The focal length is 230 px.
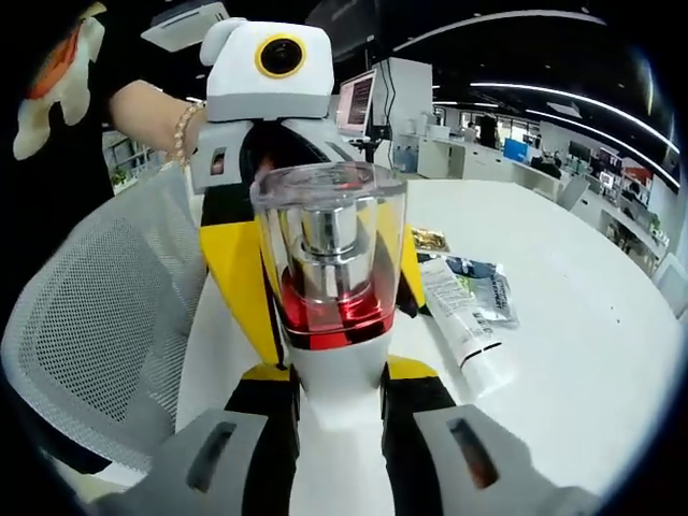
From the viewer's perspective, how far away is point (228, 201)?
0.081 meters

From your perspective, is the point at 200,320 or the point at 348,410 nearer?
the point at 348,410

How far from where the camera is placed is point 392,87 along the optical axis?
3.455m

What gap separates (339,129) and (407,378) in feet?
3.134

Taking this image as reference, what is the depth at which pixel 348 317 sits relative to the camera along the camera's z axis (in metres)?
0.067

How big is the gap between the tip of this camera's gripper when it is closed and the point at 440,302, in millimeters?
123

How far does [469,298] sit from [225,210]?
22.6 centimetres

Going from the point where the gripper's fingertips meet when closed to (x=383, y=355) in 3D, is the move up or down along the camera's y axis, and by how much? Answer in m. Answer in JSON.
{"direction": "up", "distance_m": 0.017}

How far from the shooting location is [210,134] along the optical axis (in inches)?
3.69

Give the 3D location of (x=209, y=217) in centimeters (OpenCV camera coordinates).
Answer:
(-5.1, -1.6, 7.6)

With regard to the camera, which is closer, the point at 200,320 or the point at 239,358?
the point at 239,358

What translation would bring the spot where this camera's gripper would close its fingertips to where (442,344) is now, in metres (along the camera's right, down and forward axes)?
(0.087, 0.028, 0.066)

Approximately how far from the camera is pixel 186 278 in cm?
29.3

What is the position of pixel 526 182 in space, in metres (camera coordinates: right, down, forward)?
(2.211, -0.910, 1.916)

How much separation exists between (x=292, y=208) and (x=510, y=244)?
1.463ft

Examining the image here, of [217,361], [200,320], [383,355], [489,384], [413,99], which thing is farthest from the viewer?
[413,99]

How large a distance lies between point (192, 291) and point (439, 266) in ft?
1.146

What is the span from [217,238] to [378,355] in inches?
2.90

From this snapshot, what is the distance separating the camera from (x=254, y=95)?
0.092 metres

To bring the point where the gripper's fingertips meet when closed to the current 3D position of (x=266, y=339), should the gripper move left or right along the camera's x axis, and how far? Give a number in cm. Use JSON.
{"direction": "left", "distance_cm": 3.7}

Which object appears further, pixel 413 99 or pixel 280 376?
pixel 413 99

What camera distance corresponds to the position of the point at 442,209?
48.9 cm

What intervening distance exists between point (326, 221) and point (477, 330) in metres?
0.183

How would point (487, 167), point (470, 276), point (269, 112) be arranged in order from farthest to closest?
point (487, 167)
point (470, 276)
point (269, 112)

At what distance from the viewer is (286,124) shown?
0.114 metres

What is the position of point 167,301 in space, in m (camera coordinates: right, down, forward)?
(-0.239, 0.059, 0.242)

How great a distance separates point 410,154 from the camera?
3.674 m
